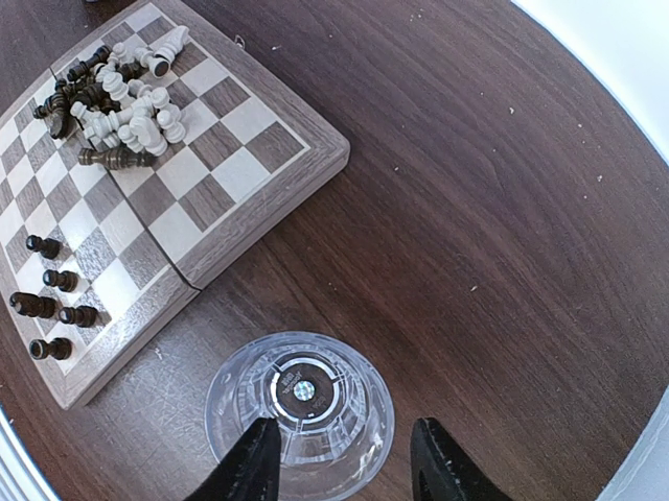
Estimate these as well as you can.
Prompt: How far is pixel (145, 33) from me, looking through this camera?
Options: 25.4 cm | 12.0 cm
Response: 25.4 cm

Prompt: how far apart pixel (344, 204) and pixel (300, 104)
Options: 4.9 cm | 8.0 cm | 3.0 cm
Response: 8.0 cm

Prompt: closer one? pixel (344, 204) / pixel (220, 416)
Options: pixel (220, 416) | pixel (344, 204)
Response: pixel (220, 416)

Prompt: Would you say pixel (626, 200) or pixel (544, 434) is farther from the camera?
Options: pixel (626, 200) | pixel (544, 434)
Response: pixel (626, 200)

Prompt: What's the as-the-crow-flies distance from pixel (544, 434) to pixel (626, 200)?
Options: 24.3 cm | 12.4 cm
Response: 24.3 cm

